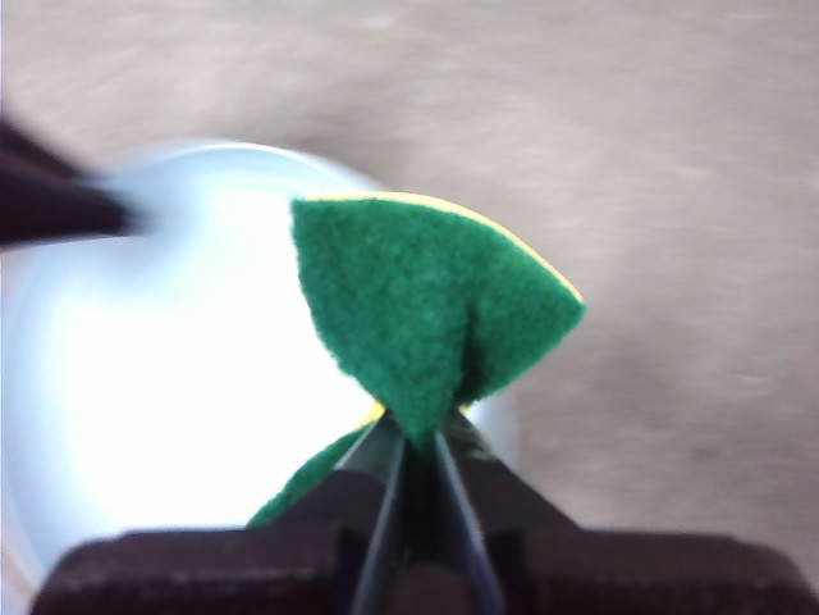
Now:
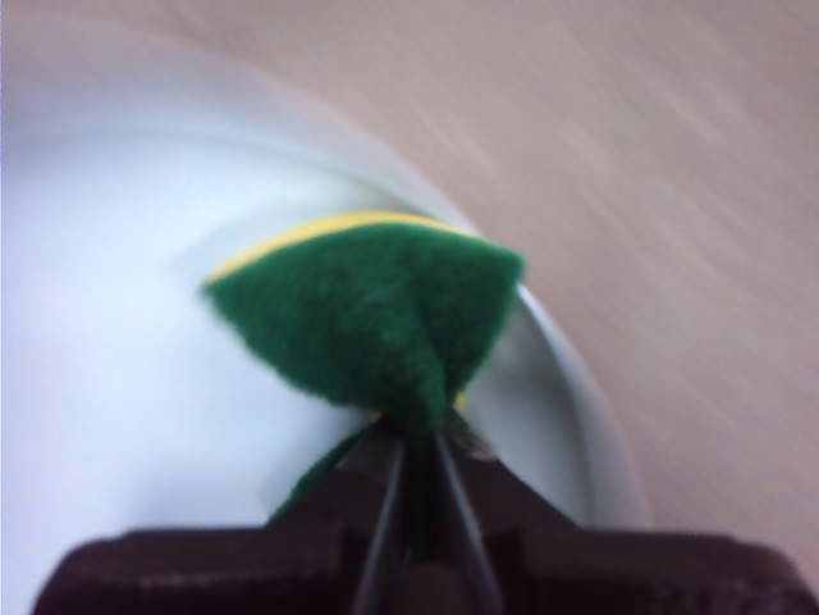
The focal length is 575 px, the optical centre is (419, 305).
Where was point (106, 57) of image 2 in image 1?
[365, 95]
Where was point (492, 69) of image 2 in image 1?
[717, 79]
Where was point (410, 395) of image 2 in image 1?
moved
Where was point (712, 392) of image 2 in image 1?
out of view
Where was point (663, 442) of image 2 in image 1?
out of view
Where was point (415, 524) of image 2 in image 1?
on the gripper
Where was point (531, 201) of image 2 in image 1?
[748, 213]
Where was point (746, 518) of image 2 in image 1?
out of view
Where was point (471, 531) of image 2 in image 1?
on the gripper
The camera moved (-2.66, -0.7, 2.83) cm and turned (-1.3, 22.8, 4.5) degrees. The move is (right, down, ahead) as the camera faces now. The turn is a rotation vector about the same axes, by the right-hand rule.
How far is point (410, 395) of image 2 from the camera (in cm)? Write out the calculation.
Match in image 1: it moved, so can't triangulate
Estimated depth ≈ 12.0 cm
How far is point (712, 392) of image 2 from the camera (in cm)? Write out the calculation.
Match in image 1: out of view, so can't triangulate
Estimated depth ≈ 31.1 cm
